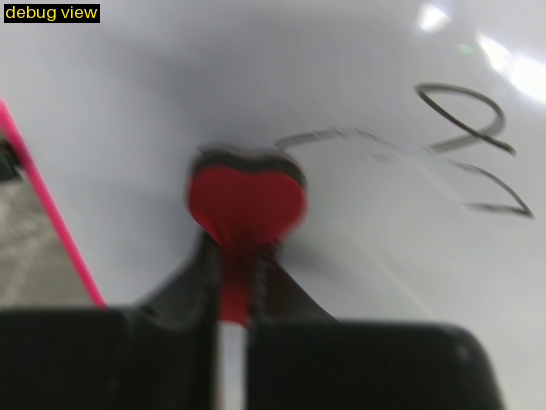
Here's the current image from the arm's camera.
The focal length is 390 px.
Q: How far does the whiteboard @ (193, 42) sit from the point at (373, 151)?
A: 68 mm
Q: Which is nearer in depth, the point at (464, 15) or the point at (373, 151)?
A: The point at (464, 15)
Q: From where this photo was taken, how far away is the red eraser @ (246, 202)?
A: 120 mm
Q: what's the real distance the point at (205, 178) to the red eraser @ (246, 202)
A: 14 mm
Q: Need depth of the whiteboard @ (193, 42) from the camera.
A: 121 mm
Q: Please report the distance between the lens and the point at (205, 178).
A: 117 mm
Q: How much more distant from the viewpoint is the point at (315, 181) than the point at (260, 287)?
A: 44 mm
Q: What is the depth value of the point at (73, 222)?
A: 166 mm
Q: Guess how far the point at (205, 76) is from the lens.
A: 125 mm
